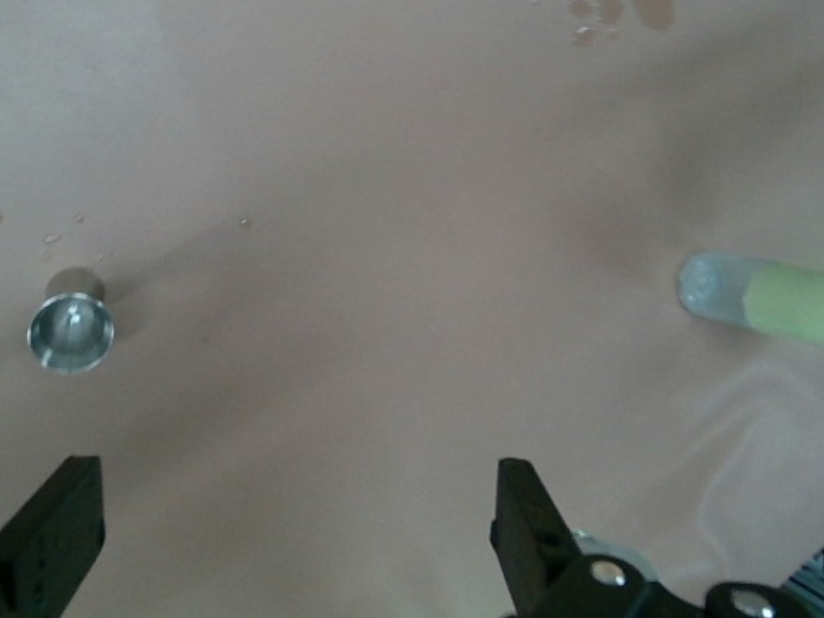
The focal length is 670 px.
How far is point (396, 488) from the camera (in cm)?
62.0
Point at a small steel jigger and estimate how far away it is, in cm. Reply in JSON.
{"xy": [69, 329], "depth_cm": 47.9}
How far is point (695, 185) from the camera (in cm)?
71.9
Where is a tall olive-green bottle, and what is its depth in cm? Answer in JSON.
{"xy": [805, 302], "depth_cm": 59.8}
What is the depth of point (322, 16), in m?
0.55
